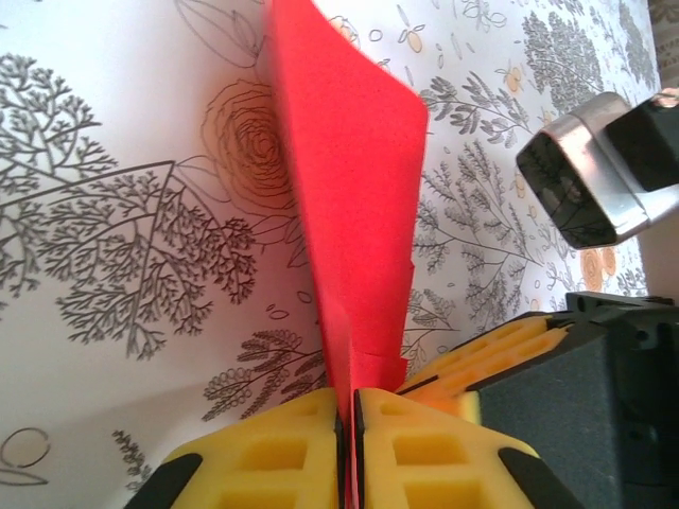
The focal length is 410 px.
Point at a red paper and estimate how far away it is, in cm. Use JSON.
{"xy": [352, 122], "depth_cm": 14.4}
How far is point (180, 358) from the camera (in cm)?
9.9
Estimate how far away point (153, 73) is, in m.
0.103
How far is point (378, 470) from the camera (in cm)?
5.9
